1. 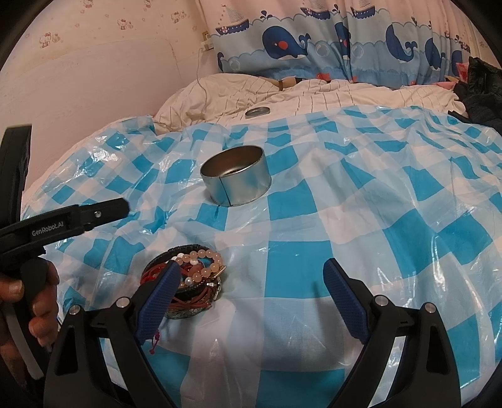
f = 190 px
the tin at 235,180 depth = 249 mm
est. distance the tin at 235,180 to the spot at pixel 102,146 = 442 mm
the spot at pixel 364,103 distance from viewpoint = 550 mm
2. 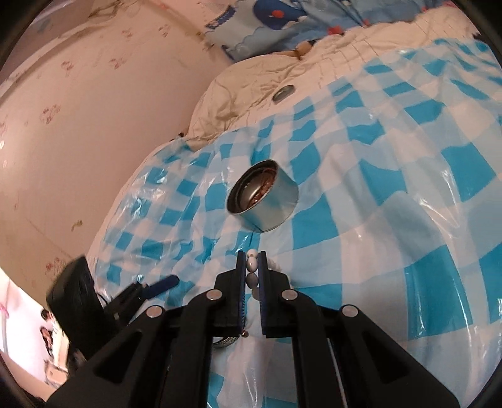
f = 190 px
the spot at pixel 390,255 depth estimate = 122 mm
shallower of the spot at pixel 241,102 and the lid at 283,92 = the lid at 283,92
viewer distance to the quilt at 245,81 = 832 mm
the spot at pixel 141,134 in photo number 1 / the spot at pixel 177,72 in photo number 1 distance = 908 mm
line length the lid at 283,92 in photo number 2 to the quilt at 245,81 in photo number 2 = 345 mm
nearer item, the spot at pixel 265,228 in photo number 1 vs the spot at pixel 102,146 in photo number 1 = the spot at pixel 265,228 in photo number 1
